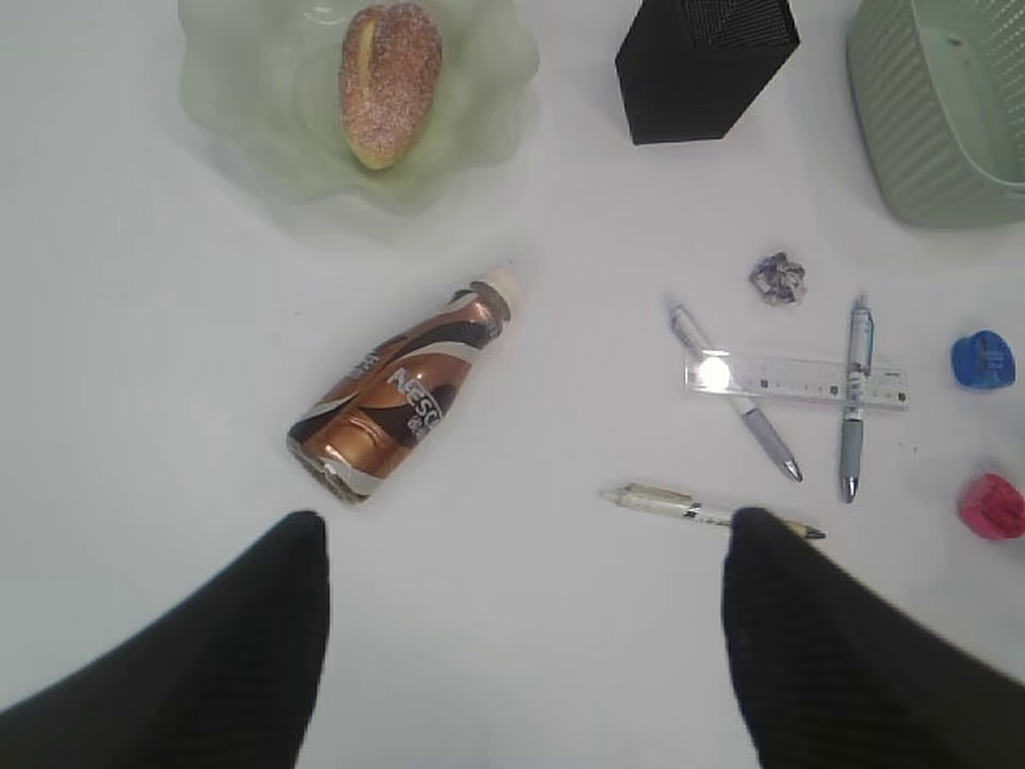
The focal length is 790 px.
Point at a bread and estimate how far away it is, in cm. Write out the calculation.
Position in the image: (393, 40)
Edges: (341, 86), (434, 86)
Size in pixels = 434 − 341 = 93 px
Physical size ≈ 5.6 cm
Depth = focal length × physical size ÷ size in pixels = 790 × 5.6 ÷ 93 = 47.6 cm
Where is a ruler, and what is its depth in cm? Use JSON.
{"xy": [721, 372], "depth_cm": 52.7}
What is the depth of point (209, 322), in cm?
47.8
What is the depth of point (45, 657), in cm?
41.6
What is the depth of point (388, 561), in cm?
45.9
